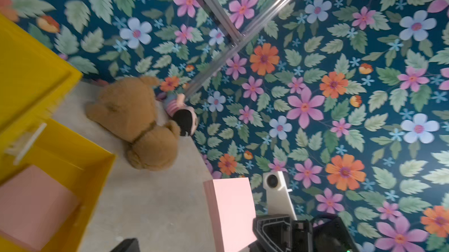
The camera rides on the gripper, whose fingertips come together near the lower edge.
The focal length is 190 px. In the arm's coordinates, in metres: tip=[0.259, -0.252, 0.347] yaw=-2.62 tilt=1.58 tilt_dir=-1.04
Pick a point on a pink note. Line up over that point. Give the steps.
Pink note: at (230, 216)
Where the gripper would land: below the image
Error right in the image ≈ 0.059 m
Error up in the image ≈ 0.094 m
Image right, in the arm's axes = (cos(yaw), sin(yaw)) = (cos(-2.62), sin(-2.62)) = (-0.867, -0.498)
Image up, in the arm's axes = (-sin(yaw), cos(yaw)) = (0.498, -0.867)
Move = error right × image right + error up × image up = 0.059 × (-0.867, -0.498) + 0.094 × (0.498, -0.867) = (-0.004, -0.111) m
Target = tip + move = (0.259, -0.252) + (-0.004, -0.111) = (0.255, -0.363) m
Length of the move = √((-0.004)² + (-0.111)²) = 0.111 m
Already lined up (within 0.02 m)? 0.111 ≥ 0.02, so no
